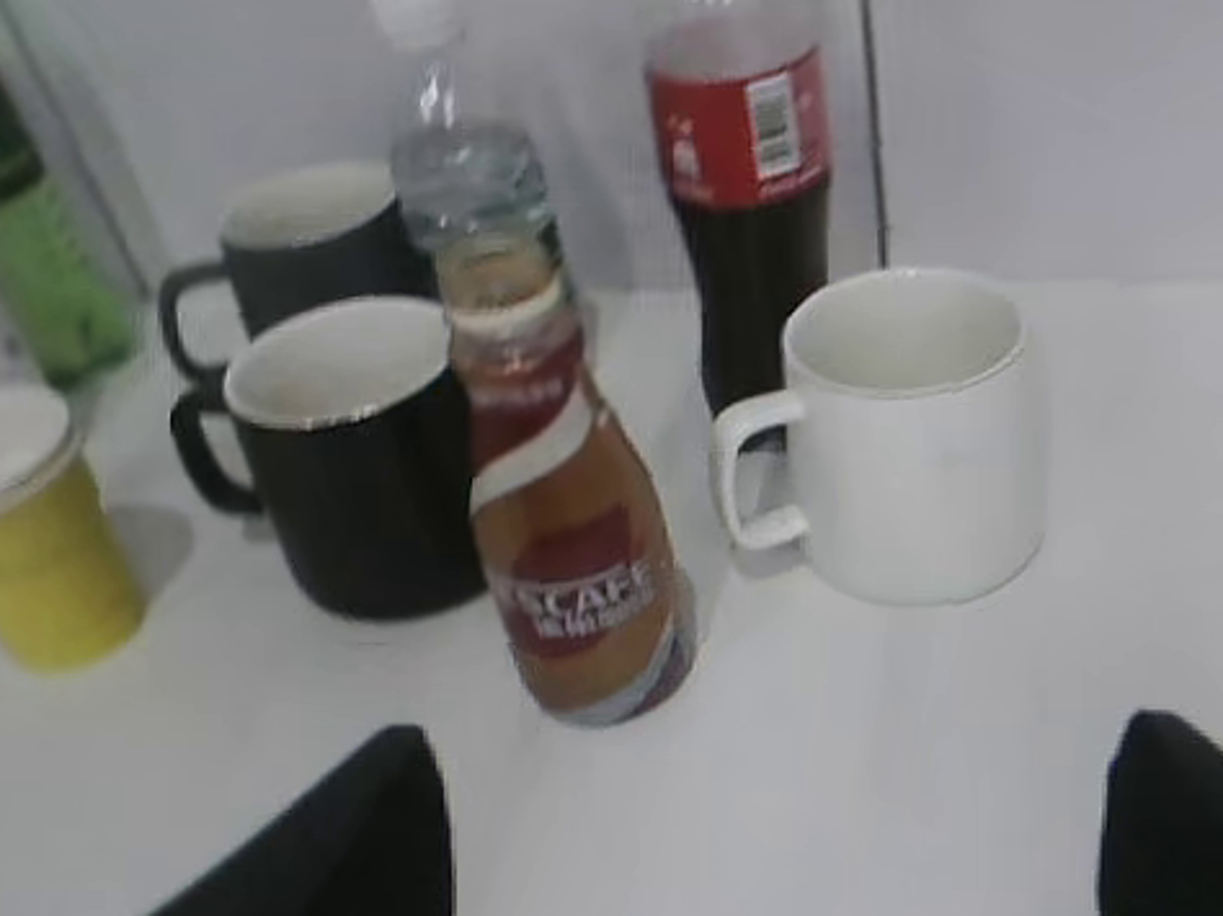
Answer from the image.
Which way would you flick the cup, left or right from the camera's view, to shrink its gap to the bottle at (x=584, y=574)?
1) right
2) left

2

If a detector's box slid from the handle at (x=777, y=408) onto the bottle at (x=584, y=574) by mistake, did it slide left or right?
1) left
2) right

1

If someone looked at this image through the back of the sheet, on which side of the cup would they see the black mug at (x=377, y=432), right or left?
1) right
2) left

1

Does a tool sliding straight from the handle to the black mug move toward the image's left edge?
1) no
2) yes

2

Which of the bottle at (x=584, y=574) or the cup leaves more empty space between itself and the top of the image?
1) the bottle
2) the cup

1

